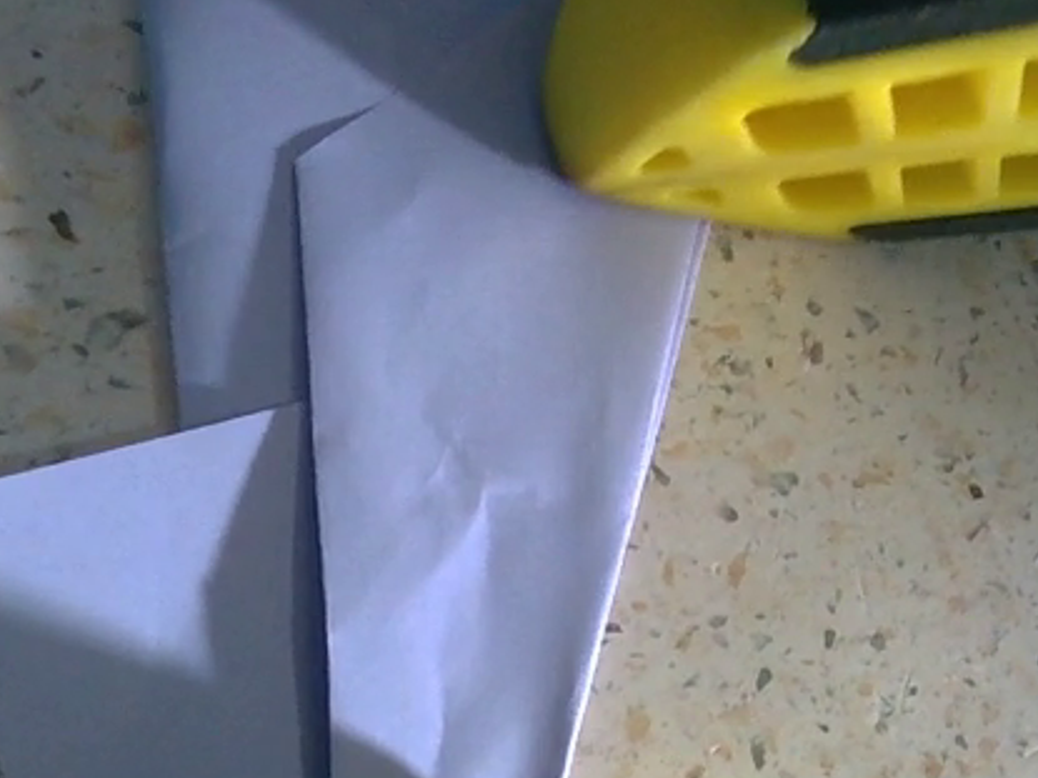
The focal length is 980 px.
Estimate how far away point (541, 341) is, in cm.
11.0
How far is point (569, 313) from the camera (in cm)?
11.2
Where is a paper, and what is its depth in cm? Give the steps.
Pixel: (126, 599)
Edges: (4, 774), (321, 694)
Span in pixels = sqrt((321 - 4)**2 + (774 - 694)**2) = 327 px
Actual span ~ 2.8 cm
Depth = focal length * actual span / span in pixels = 980 * 2.8 / 327 = 8.4 cm
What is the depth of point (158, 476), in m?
0.094
